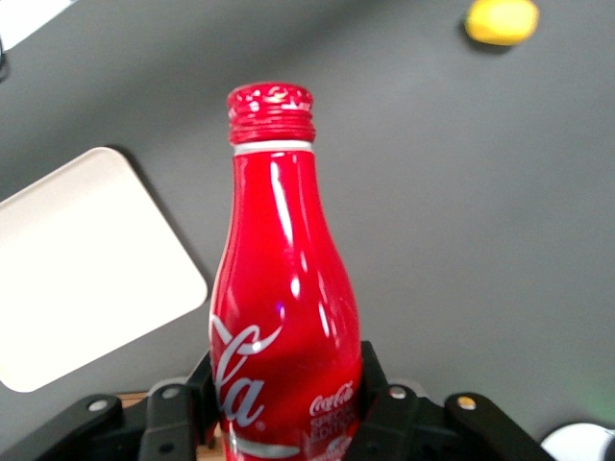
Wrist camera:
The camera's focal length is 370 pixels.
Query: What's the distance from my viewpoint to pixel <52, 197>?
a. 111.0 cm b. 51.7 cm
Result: b
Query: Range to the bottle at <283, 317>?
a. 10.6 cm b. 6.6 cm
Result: a
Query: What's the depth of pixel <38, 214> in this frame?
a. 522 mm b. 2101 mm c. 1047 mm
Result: a
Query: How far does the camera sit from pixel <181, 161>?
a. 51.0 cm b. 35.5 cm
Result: a
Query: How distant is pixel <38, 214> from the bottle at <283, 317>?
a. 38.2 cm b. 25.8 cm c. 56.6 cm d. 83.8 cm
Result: c
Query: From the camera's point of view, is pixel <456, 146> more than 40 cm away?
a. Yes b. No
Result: a
